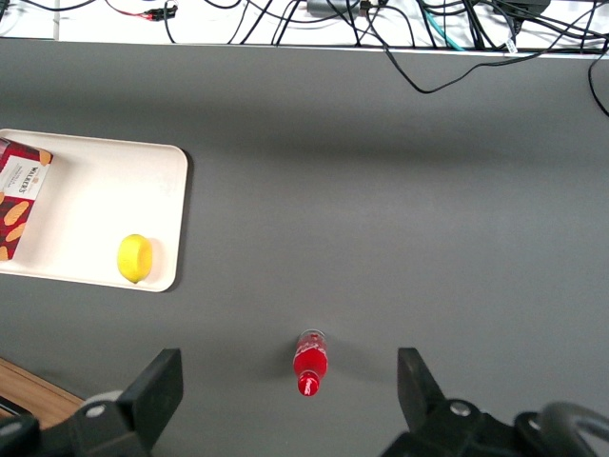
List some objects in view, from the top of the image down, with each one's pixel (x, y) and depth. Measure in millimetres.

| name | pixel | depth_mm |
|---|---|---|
| red cookie box | [24, 168] | 637 |
| white tray | [94, 193] | 682 |
| yellow lemon | [134, 262] | 628 |
| red soda bottle | [310, 358] | 522 |

